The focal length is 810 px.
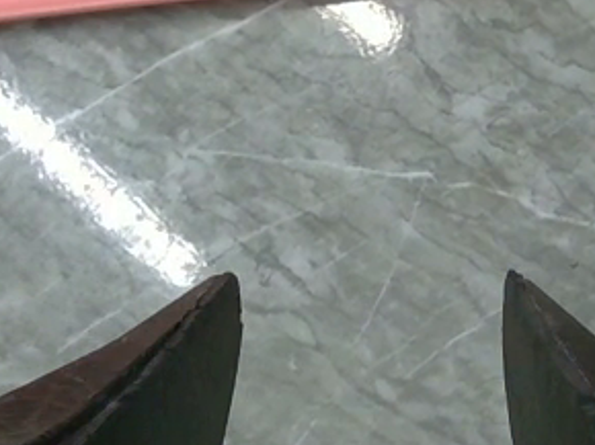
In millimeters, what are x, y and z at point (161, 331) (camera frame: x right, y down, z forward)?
(-19, 15, 116)

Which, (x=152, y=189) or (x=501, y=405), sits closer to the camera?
(x=501, y=405)

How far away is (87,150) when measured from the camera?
1.059 ft

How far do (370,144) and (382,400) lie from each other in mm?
95

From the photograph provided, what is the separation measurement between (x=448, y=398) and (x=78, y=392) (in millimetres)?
221

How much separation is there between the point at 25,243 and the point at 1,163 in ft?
0.11

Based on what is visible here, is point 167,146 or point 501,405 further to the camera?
point 167,146

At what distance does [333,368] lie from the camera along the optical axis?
304mm

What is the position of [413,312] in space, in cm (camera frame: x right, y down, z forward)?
(4.3, 3.3, 29.7)

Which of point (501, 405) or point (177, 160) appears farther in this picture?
point (177, 160)

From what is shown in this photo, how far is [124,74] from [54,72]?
28mm

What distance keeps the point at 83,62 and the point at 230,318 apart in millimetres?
207

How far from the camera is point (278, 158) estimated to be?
1.008ft

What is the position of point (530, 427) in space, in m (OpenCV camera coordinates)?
(0.033, 0.029, 0.112)

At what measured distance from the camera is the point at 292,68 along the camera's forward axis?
1.002 ft

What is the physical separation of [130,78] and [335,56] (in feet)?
0.26

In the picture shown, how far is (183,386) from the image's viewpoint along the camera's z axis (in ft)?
0.37

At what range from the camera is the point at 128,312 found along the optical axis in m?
0.32

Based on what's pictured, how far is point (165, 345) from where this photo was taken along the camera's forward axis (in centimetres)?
10.9

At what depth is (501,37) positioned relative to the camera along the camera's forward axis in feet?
0.95

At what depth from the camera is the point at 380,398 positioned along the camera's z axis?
0.30 m
